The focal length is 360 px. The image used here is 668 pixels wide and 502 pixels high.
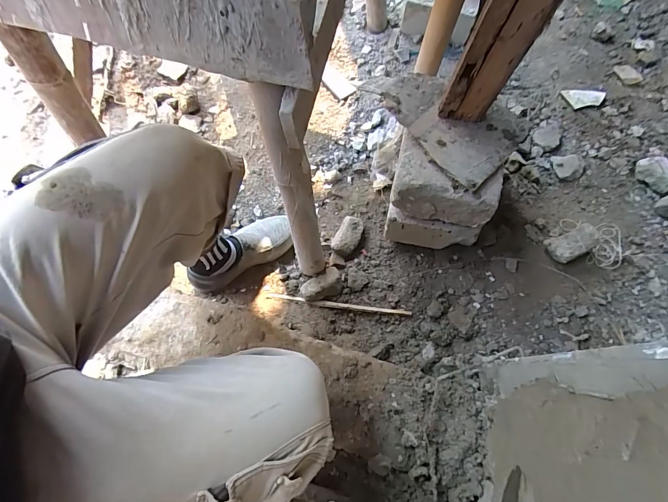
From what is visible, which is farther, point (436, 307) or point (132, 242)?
point (436, 307)

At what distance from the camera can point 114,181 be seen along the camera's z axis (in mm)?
358

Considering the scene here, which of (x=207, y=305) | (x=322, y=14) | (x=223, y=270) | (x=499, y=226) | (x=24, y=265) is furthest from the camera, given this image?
(x=499, y=226)

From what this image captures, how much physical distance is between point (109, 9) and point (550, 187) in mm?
945

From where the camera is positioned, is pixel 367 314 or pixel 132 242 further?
pixel 367 314

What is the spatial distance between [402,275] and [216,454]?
57.6 cm

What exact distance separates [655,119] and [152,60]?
142.2cm

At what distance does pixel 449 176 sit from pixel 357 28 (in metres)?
0.73

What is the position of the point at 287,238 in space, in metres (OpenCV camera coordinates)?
(-0.108, -0.029, 0.833)

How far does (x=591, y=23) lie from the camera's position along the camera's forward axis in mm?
1084

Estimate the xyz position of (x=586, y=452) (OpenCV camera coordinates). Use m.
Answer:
(0.249, 0.198, 0.352)

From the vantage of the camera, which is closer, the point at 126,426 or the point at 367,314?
the point at 126,426

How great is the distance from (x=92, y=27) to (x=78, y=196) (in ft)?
0.69

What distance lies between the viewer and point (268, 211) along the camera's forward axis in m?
0.90

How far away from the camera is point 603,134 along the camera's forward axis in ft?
3.11

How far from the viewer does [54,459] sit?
0.33 m

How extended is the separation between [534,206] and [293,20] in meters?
0.76

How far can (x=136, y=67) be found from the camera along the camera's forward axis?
1068mm

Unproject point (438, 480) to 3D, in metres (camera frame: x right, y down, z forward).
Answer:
(0.162, 0.357, 0.558)

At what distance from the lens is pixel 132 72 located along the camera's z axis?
41.61 inches

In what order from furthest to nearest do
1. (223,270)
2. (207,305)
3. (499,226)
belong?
(499,226)
(223,270)
(207,305)

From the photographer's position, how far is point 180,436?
1.181ft

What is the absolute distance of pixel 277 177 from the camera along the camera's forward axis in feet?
1.92
